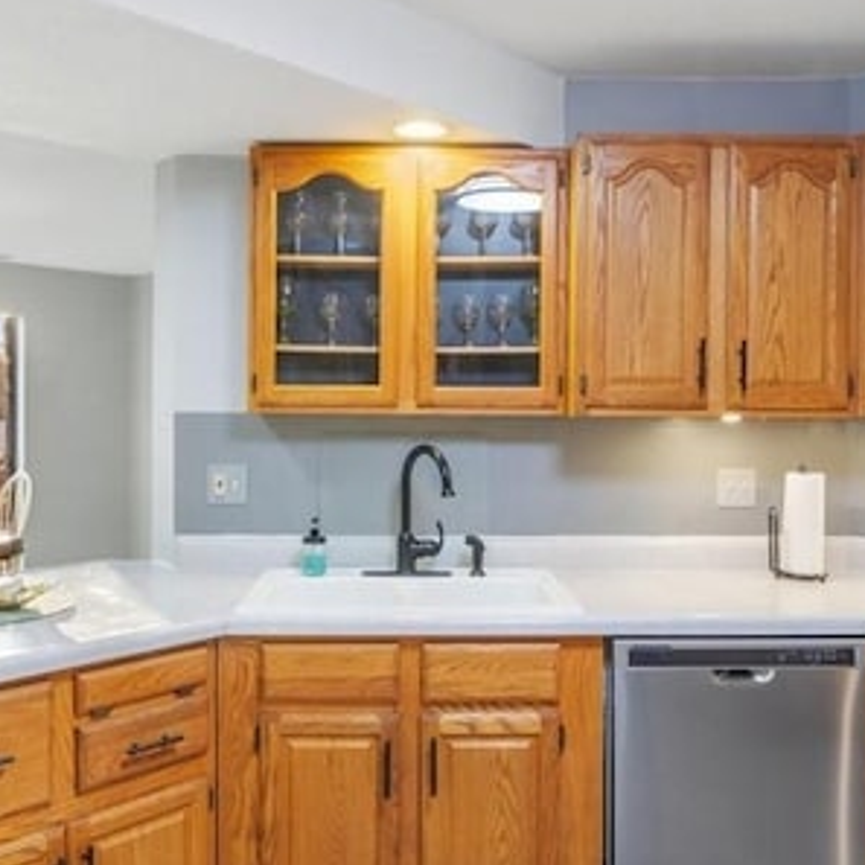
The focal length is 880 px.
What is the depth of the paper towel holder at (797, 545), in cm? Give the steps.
Opposite edges: (804, 500), (804, 580)
Physical span ≈ 23.9 cm
Span in pixels = 580 − 500 = 80 px
Depth = focal length × physical span / span in pixels = 880 × 23.9 / 80 = 262.9 cm
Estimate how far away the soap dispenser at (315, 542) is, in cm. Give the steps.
Opposite edges: (313, 516), (313, 576)
Physical span ≈ 18.0 cm
Span in pixels = 576 − 516 = 60 px
Depth = focal length × physical span / span in pixels = 880 × 18.0 / 60 = 264.0 cm
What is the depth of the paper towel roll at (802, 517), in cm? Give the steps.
Opposite edges: (802, 470), (802, 578)
Physical span ≈ 30.9 cm
Span in pixels = 578 − 470 = 108 px
Depth = focal length × physical span / span in pixels = 880 × 30.9 / 108 = 251.8 cm
